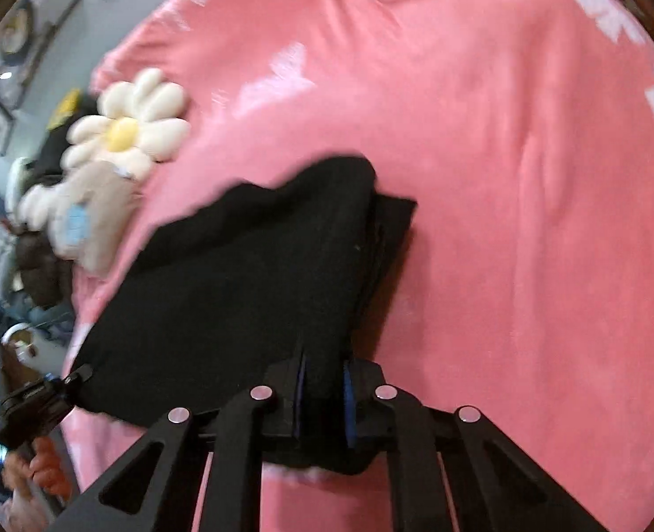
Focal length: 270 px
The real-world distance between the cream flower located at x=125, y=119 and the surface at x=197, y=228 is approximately 84.9 centimeters.
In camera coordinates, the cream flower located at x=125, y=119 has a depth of 65.4 centimeters.
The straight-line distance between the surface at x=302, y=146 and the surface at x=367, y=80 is 22.2 centimeters.
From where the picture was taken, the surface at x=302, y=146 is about 31.9 centimeters away.
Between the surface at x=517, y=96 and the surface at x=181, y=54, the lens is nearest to the surface at x=517, y=96.
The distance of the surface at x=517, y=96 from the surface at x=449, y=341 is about 28.0 centimeters.
